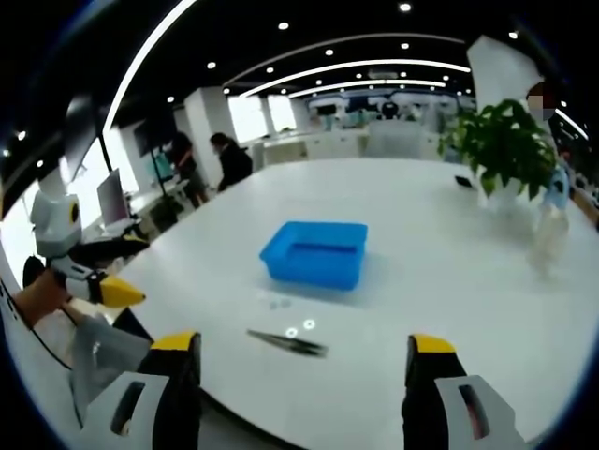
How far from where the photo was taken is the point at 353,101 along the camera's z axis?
4.302 meters

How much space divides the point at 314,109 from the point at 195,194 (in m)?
4.183

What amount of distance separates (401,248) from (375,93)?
216.82 inches

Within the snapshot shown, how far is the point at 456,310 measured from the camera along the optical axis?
21.4 cm

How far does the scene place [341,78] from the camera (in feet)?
13.853

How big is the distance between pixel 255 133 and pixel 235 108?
3.340ft

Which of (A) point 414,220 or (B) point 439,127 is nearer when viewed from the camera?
(A) point 414,220

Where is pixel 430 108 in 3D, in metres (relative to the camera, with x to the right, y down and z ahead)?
(2.951, -2.986, 3.092)

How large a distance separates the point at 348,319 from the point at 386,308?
0.189 feet

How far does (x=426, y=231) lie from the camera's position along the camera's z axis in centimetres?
38.5

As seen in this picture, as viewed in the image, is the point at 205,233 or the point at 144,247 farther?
the point at 205,233

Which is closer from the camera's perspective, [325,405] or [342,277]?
[325,405]

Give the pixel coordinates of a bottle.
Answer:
(552, 216)

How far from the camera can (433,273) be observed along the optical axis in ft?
0.938

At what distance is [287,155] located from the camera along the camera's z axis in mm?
3658

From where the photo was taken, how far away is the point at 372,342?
0.723 ft

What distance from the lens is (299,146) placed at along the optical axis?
11.704 ft

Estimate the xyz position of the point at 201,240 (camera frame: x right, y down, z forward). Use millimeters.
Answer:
(-311, 6, 557)
